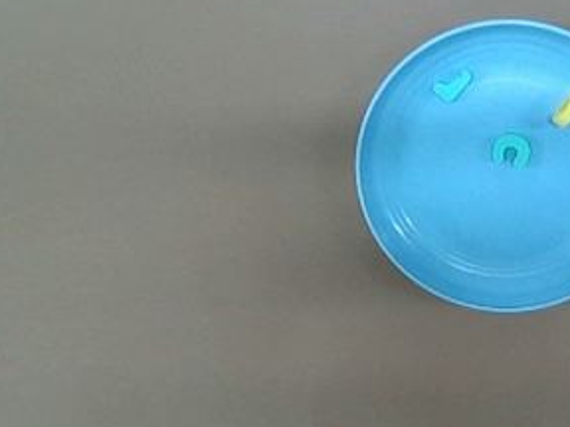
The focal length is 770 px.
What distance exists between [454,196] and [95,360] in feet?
1.029

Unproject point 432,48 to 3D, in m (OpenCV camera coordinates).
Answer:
(0.094, -0.105, 0.477)

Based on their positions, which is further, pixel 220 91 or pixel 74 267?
pixel 74 267

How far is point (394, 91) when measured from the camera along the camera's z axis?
0.497m

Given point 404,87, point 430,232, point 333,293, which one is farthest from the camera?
point 333,293

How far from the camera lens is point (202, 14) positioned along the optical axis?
1.736 ft

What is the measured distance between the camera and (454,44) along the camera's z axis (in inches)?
18.80

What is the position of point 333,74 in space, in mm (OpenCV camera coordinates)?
(33, -95, 519)

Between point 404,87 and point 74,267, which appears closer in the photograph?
point 404,87

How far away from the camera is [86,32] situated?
0.555 metres

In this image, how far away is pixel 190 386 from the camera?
623 millimetres

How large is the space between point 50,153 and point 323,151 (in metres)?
0.203

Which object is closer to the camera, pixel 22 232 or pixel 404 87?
pixel 404 87

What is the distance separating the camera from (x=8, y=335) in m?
0.649

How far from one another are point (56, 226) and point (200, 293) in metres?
0.119

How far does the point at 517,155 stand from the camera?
0.497 meters

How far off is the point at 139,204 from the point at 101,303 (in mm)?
89

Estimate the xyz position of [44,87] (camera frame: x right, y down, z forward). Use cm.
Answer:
(-16.9, -9.0, 57.6)

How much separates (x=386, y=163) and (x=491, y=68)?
0.311 ft

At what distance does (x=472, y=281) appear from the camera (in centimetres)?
52.3

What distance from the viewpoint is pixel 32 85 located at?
577 mm

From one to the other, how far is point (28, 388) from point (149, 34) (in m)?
0.309

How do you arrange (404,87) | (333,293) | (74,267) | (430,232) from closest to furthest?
(404,87)
(430,232)
(333,293)
(74,267)
